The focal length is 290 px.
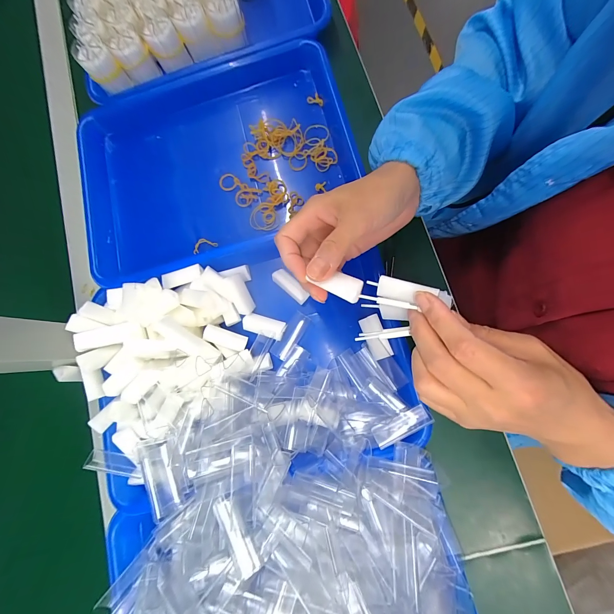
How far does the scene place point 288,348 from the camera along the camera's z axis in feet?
1.040

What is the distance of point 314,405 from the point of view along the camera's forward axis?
295 mm

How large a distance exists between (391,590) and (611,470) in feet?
0.590

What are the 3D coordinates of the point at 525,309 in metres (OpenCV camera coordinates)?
(0.188, 0.002, 0.248)

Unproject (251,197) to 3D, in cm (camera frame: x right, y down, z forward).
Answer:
(-6.8, -13.3, 35.2)

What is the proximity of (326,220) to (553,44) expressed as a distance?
0.220m

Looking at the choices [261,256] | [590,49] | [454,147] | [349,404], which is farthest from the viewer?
[261,256]

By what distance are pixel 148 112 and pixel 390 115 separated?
325 millimetres

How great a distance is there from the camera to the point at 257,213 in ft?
1.149

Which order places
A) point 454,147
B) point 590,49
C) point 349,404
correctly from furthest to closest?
point 349,404 → point 454,147 → point 590,49

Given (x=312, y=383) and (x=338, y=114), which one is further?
(x=338, y=114)

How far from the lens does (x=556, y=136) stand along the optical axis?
0.239 m

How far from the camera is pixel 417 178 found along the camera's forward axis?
247 mm

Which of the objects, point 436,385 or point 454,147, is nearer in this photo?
point 436,385

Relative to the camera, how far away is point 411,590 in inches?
8.77

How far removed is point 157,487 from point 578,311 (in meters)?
0.377

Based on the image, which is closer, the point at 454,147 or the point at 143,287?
the point at 454,147

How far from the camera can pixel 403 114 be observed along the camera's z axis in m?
0.249

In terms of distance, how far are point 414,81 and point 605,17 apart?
1642 mm

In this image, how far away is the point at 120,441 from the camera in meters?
0.299

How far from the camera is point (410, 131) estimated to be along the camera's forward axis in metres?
0.245

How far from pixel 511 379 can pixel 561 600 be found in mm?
272

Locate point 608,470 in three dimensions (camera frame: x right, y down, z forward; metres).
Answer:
(0.213, 0.115, 0.204)
